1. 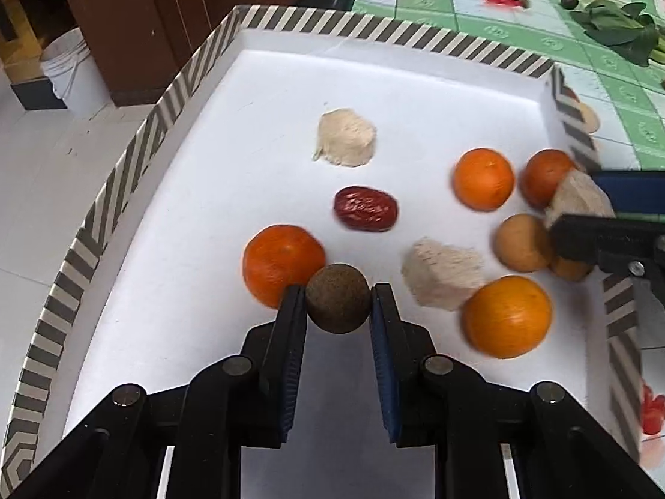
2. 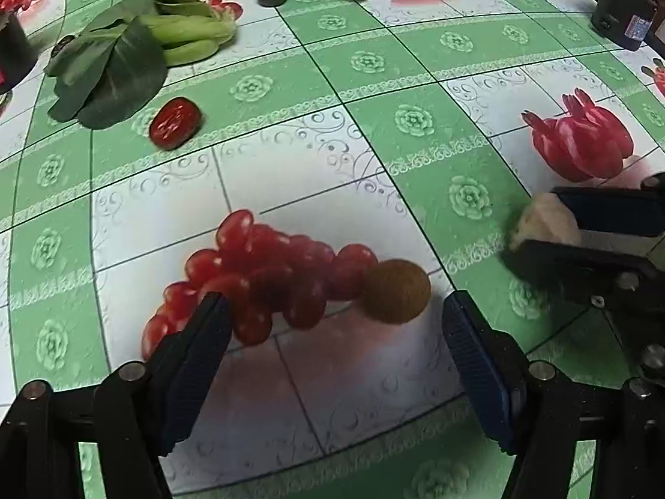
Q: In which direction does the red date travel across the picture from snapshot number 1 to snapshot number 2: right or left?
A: left
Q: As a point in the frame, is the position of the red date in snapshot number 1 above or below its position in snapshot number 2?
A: below
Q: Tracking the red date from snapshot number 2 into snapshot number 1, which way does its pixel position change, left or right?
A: right
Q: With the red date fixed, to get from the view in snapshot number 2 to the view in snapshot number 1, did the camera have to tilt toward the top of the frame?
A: yes
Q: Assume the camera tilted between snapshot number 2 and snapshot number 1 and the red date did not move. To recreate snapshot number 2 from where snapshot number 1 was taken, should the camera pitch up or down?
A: down
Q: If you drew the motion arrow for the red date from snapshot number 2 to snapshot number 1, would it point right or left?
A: right
